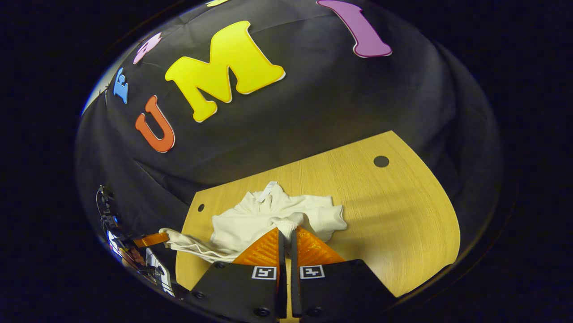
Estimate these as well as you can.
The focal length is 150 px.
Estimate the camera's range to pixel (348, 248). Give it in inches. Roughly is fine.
11 inches.
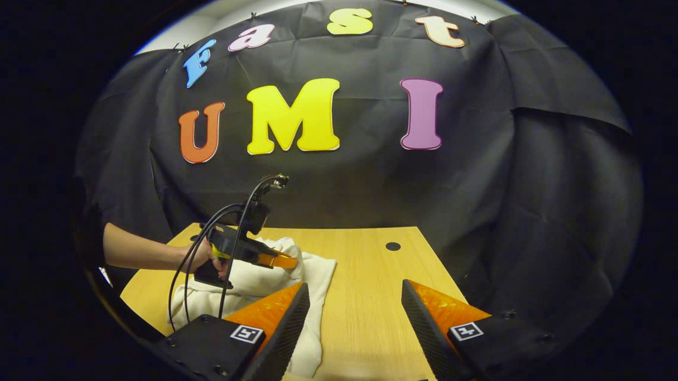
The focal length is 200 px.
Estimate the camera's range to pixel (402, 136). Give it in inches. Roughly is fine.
25 inches.
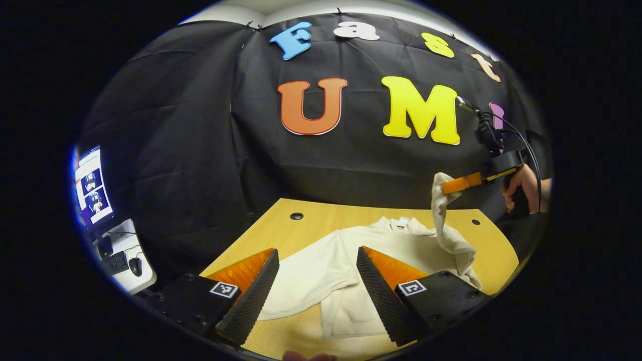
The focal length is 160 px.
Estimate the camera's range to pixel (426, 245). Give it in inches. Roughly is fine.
15 inches.
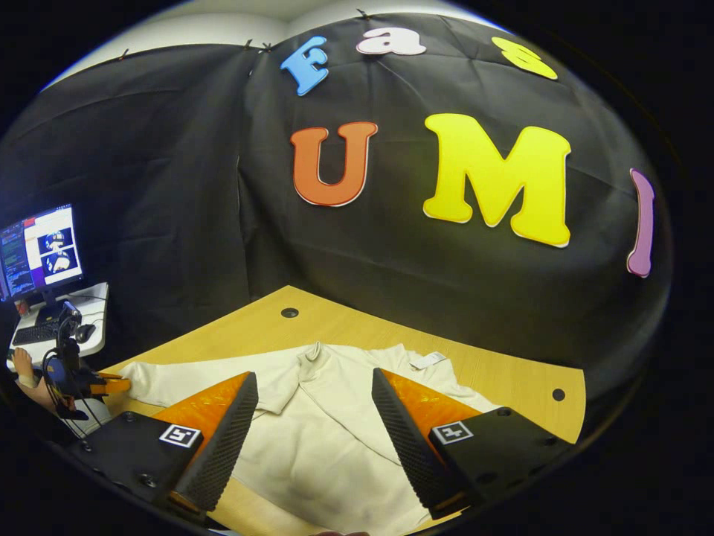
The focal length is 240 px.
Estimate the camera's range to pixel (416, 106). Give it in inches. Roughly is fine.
18 inches.
